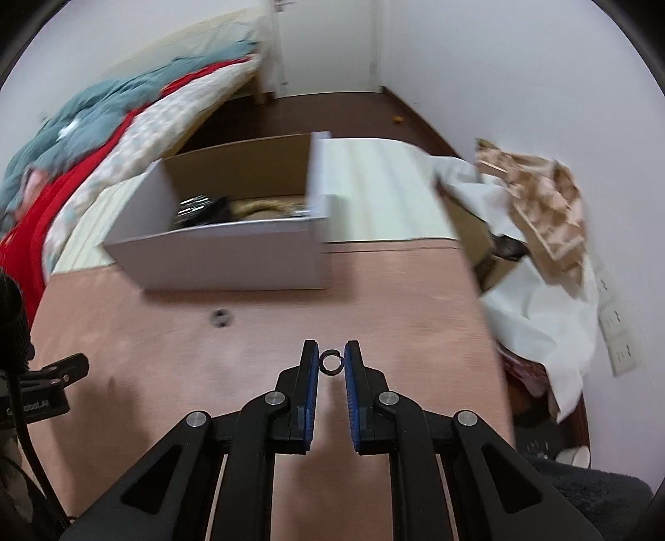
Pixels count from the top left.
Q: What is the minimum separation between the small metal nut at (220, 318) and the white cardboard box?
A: 1.5cm
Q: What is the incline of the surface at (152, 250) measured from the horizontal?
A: 89°
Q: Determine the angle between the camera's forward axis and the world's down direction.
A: 36°
